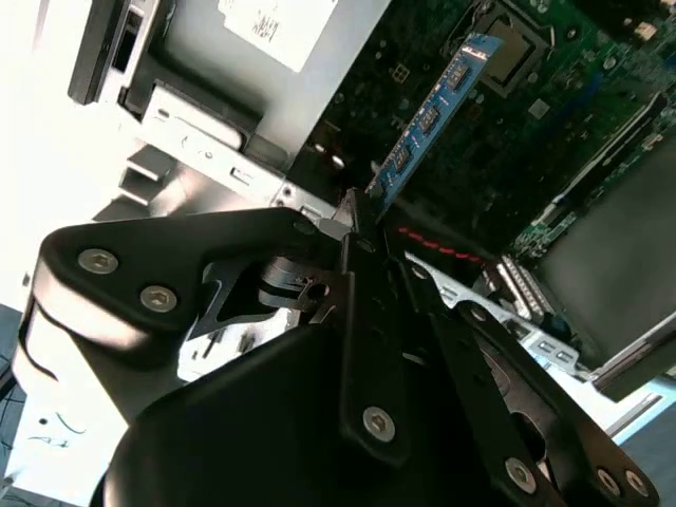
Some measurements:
Operator: The spot at pixel (174, 206) and the spot at pixel (556, 141): which is further from the camera? Return JSON.
Robot: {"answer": "spot at pixel (174, 206)"}
Operator: Distance from the ram at (433, 111) to the motherboard at (549, 95) (centimetres)? A rough figure will do. Return JSON.
Robot: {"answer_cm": 23}
Operator: The ram at (433, 111) and the spot at pixel (651, 196): which is further from the camera? Return JSON.
Robot: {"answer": "spot at pixel (651, 196)"}
Operator: What distance separates the spot at pixel (510, 327) from the camera (centimetres)? A rough figure will do. Return JSON.
Robot: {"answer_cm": 24}
